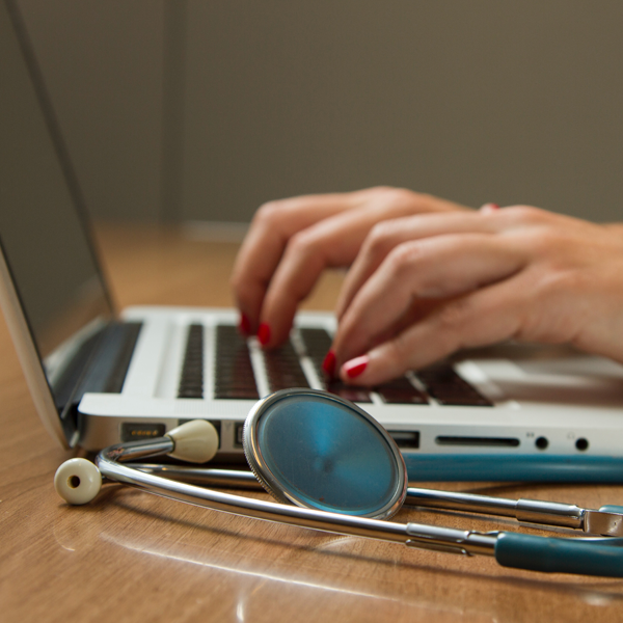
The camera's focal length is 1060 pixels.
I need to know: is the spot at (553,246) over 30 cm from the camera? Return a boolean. true
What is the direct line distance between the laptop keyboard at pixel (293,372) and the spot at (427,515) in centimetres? Measured in 3D, the distance from the laptop keyboard at pixel (293,372) to the spot at (427,515) is 11.5 cm.
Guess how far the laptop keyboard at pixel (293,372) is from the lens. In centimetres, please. In camera coordinates, the laptop keyboard at pixel (293,372) has a depth of 38.8 cm.
